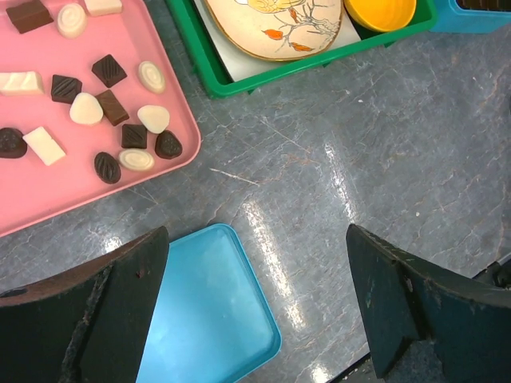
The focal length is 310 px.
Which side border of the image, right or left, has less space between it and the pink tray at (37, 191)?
left
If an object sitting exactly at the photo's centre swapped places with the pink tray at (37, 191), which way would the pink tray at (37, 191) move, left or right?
right
